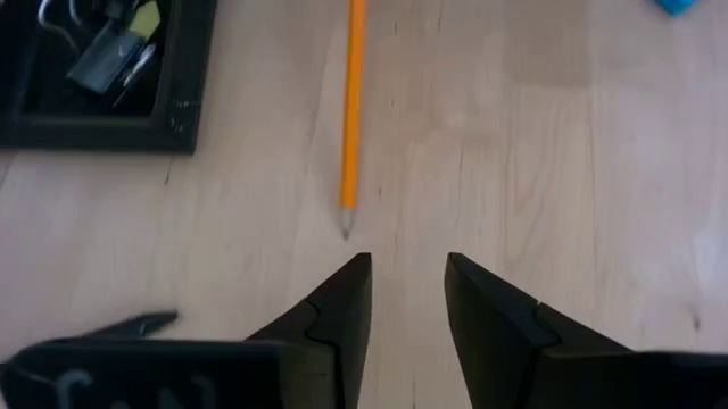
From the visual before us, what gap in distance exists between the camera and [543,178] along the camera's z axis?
0.181 meters

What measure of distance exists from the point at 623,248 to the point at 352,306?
0.160 m

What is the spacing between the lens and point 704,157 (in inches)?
7.37

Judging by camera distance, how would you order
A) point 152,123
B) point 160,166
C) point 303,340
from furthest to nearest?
point 160,166, point 152,123, point 303,340

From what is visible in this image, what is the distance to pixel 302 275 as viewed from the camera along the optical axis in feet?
0.542

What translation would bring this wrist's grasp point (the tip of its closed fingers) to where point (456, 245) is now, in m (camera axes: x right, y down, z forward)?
(0.031, -0.002, 0.061)

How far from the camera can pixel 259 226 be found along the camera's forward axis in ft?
0.558

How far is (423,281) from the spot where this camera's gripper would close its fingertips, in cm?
6.1

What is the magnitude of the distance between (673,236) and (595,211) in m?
0.039

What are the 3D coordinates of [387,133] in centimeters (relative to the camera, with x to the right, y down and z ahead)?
(1.0, -3.8, 18.4)

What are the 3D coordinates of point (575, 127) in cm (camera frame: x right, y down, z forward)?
(10.7, -4.2, 18.8)

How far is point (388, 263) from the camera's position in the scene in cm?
16.8

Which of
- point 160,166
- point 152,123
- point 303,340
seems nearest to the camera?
point 303,340

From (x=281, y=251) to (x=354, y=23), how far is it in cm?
12.6

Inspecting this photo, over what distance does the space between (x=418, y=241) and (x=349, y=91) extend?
0.082 m

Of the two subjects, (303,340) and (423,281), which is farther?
(423,281)

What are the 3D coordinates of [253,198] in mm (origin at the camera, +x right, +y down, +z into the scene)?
(-54, -5, 173)

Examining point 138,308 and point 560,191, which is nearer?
point 138,308

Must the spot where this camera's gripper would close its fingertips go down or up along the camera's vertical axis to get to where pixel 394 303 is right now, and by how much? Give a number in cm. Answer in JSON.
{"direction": "down", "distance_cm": 2.3}

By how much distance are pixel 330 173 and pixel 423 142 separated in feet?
0.160

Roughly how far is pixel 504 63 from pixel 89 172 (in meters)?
0.216

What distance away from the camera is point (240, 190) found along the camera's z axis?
17.4 centimetres

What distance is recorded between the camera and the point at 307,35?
19.7cm

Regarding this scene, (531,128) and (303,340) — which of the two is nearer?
(303,340)

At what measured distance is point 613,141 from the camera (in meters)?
0.187

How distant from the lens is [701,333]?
165 mm

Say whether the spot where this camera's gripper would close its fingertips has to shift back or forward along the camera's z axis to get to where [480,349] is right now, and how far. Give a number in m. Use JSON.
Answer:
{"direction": "back", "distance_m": 0.032}
